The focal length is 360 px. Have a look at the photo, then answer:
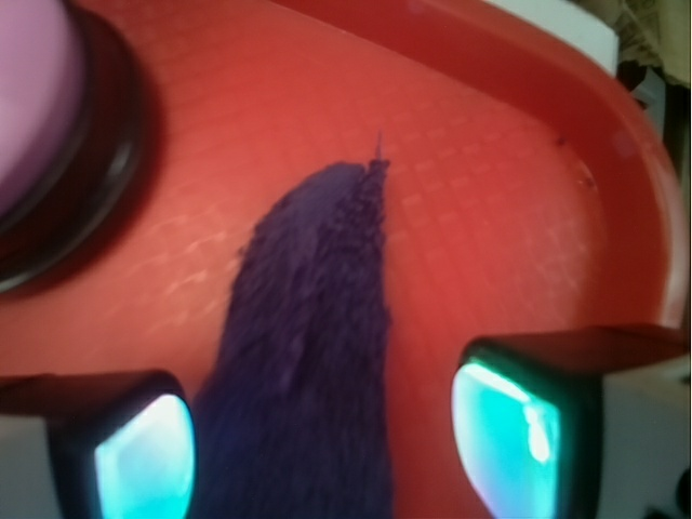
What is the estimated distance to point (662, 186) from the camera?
94mm

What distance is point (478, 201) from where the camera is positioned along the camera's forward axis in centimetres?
10.4

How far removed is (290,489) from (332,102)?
10.3 centimetres

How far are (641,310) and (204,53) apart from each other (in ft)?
0.49

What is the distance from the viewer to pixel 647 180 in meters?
0.10

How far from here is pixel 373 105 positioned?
0.11 m

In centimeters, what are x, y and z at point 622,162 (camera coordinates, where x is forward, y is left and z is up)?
(10.0, -8.8, 3.1)

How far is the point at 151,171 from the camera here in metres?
0.10

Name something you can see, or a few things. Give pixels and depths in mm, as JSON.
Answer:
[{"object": "pink button", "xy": [43, 119], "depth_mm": 67}, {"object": "cloth", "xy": [307, 357], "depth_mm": 82}]

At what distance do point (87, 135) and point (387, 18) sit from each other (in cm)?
8.9

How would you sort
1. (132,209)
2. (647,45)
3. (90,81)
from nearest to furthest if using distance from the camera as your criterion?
(90,81) < (132,209) < (647,45)

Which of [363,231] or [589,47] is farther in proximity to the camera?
[589,47]

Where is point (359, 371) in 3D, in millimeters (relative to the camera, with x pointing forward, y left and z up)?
(86, -7, -26)

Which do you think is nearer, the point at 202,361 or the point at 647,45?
the point at 202,361

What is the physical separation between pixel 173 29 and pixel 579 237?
140 mm

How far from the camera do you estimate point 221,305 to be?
9.5cm

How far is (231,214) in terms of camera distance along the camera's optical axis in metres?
0.10

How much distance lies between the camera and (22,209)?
0.07 metres
